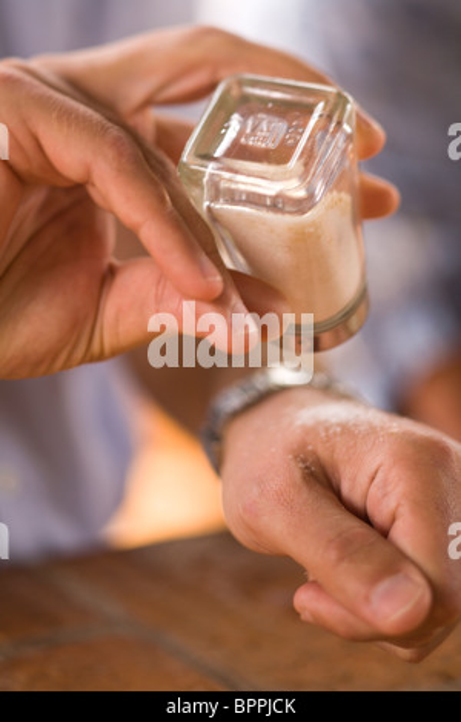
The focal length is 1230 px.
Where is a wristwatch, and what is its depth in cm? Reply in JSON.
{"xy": [254, 398], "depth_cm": 43.7}
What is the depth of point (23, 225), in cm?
40.3
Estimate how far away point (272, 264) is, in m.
0.361
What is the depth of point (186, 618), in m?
0.438
